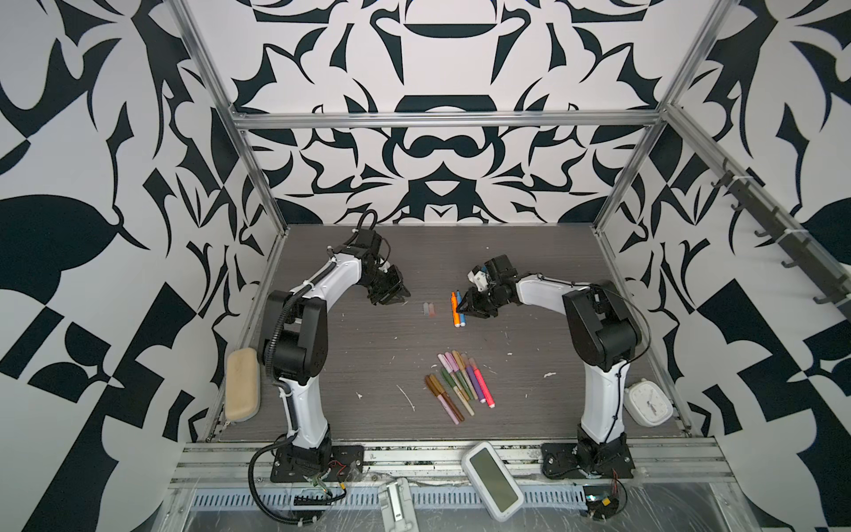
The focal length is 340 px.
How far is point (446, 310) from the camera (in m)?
0.993
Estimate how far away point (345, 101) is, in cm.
92.5
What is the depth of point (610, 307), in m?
0.598
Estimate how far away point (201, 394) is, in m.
0.807
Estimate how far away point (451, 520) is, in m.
0.686
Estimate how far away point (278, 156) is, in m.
1.055
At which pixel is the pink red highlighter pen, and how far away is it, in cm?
(481, 382), 86.4 cm
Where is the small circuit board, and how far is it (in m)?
(601, 499), 0.717 m
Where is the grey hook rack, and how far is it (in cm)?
(804, 253), 56.1 cm
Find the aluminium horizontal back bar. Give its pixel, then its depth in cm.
(234, 117), 92.8 cm
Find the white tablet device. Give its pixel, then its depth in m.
(493, 483), 0.690 m
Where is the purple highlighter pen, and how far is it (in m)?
(470, 367), 0.889 m
